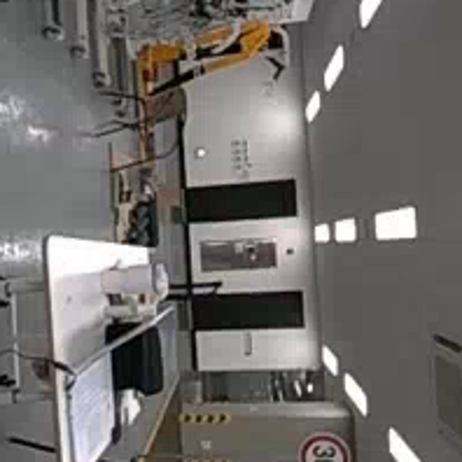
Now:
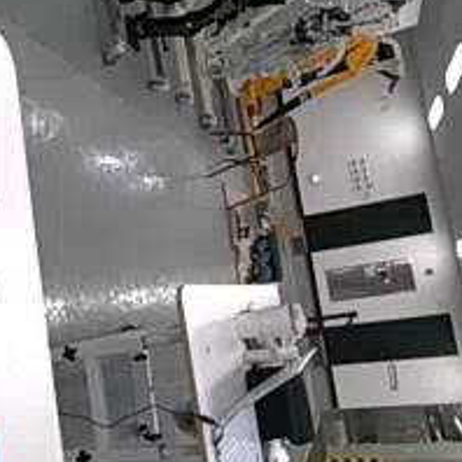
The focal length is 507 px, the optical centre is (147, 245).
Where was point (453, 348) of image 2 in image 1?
[301, 321]
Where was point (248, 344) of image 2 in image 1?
[112, 299]
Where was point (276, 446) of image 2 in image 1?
[128, 397]
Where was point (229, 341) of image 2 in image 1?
[92, 294]
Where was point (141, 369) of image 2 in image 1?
[4, 318]
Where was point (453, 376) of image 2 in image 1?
[298, 346]
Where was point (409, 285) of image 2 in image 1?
[271, 263]
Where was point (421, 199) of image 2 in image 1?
[291, 184]
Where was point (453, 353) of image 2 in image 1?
[300, 326]
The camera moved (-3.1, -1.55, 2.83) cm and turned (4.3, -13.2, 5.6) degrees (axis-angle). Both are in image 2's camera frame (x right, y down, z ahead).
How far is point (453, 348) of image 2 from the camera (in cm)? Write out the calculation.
In image 1: (301, 321)
Lens distortion: small
With the camera's turn undone = (301, 321) rotated by (-4.3, 13.2, -5.6) degrees = (454, 347)
Parallax in x = 454 − 453 = 1 px, too small to triangulate
Depth by eye ≈ 804.9 cm
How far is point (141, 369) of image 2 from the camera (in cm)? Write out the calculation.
In image 1: (4, 318)
Lens distortion: small
With the camera's turn undone = (4, 318) rotated by (-4.3, 13.2, -5.6) degrees = (133, 362)
Parallax in x = 133 − 141 = -8 px, too small to triangulate
Depth by eye ≈ 242.4 cm
